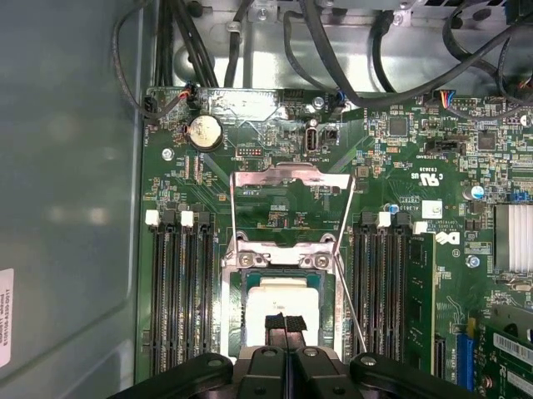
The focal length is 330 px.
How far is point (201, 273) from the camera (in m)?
0.206
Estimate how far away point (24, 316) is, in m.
0.112
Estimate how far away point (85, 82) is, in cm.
14.6
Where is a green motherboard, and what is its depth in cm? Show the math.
Position in the image: (431, 172)
Edge pixels: (139, 233), (496, 241)
Size in the image = √((496 − 139)² + (241 − 233)²) = 357 px
Actual size ≈ 22.8 cm
Distance = focal length × actual size ÷ size in the image = 330 × 22.8 ÷ 357 = 21.1 cm
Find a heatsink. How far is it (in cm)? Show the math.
Position in the image: (513, 219)
Edge pixels: (513, 204), (513, 272)
Size in the image = 272 − 204 = 68 px
Actual size ≈ 4.1 cm
Distance = focal length × actual size ÷ size in the image = 330 × 4.1 ÷ 68 = 19.9 cm
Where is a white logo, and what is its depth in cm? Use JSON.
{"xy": [452, 238], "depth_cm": 21.0}
